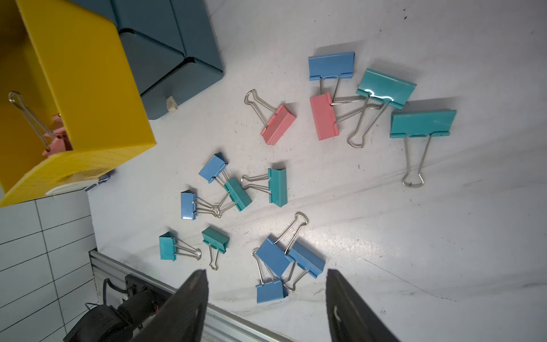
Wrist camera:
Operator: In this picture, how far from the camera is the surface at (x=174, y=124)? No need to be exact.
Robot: 0.37 metres
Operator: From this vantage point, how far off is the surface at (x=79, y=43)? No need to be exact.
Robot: 0.14 metres
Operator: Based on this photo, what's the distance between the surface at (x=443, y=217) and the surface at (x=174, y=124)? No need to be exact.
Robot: 0.42 metres
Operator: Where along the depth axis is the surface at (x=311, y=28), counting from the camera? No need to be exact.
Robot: 0.24 metres
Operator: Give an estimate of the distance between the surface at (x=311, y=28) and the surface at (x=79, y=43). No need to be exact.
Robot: 0.23 metres
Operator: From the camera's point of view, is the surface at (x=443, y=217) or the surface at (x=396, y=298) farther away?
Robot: The surface at (x=396, y=298)
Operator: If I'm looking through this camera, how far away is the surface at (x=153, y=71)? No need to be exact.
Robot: 0.24 metres
